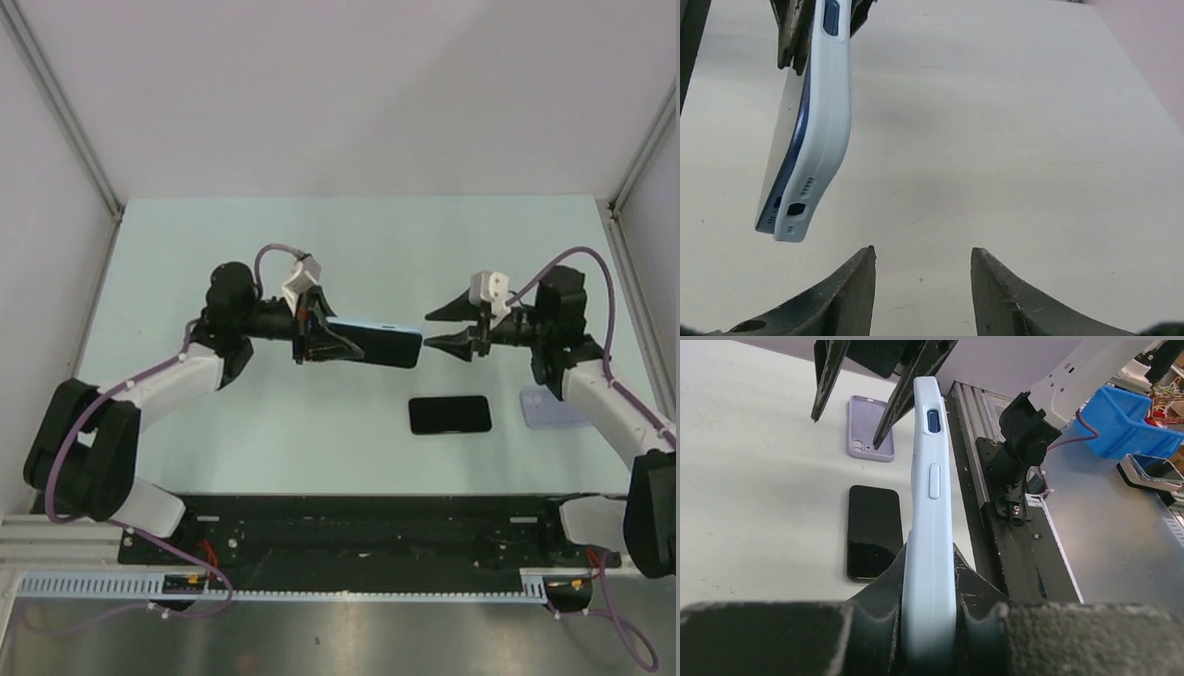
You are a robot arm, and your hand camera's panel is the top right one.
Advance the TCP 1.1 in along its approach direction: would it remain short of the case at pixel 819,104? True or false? false
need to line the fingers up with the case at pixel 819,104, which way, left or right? left
